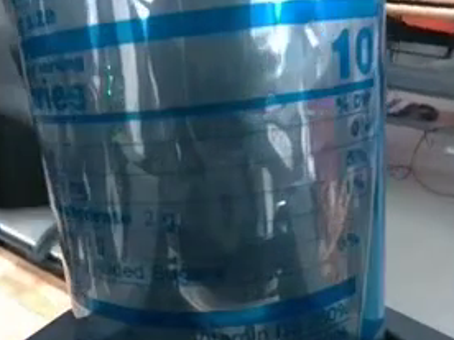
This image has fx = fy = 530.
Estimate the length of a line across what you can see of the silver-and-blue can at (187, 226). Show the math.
True size ≈ 4.9 cm
Endpoints: (58, 226), (384, 226)
Apparent size = 384 - 58 = 326 px
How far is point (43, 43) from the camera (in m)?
0.070
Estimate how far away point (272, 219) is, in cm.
6.8
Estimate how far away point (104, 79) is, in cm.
6.6
